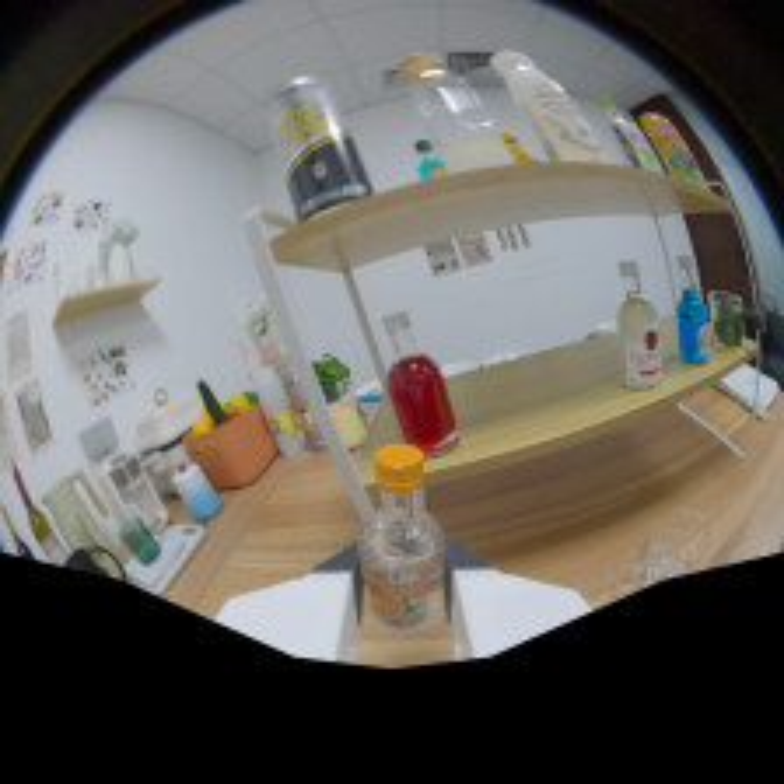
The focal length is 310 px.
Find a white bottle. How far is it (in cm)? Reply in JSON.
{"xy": [638, 320], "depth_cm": 16.1}
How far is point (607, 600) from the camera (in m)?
0.164
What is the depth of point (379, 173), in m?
1.658
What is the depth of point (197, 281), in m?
1.036
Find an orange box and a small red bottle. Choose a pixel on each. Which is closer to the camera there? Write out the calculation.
Orange box: at (232, 456), depth ≈ 58.4 cm
Small red bottle: at (418, 386), depth ≈ 19.3 cm
Depths: 19.3 < 58.4
Answer: small red bottle
